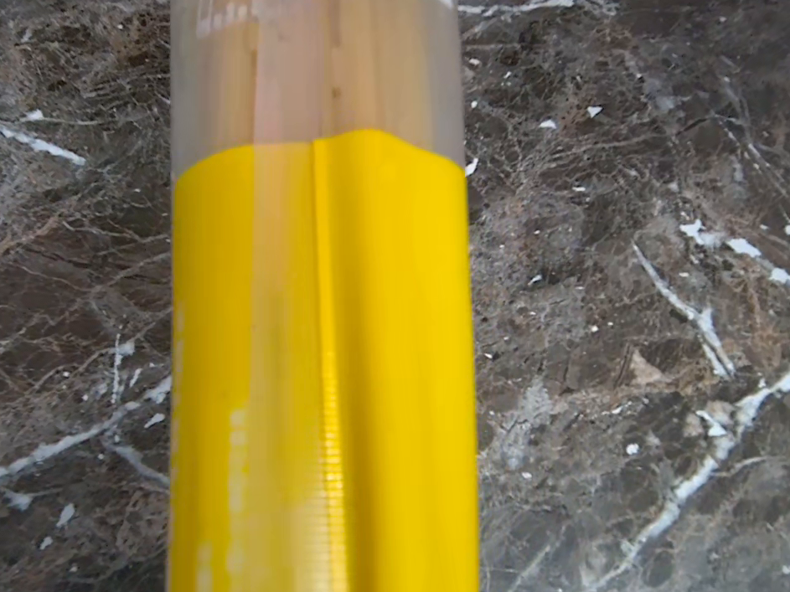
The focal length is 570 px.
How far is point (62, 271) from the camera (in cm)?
27.3
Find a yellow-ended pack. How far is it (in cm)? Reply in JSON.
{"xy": [322, 548], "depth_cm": 6.6}
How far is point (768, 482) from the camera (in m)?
0.242
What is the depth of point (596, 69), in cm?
32.2
